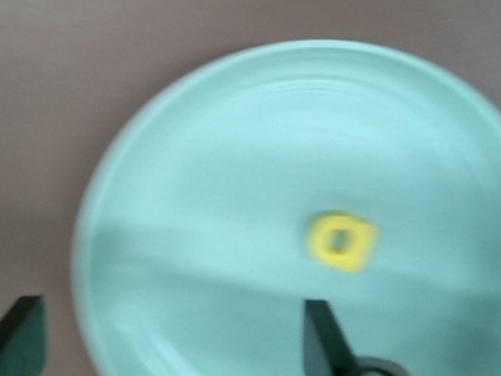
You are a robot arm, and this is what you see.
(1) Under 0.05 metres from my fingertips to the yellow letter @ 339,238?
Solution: no
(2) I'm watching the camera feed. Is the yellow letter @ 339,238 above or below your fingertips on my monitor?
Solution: above
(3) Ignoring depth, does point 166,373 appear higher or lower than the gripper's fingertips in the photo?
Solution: lower
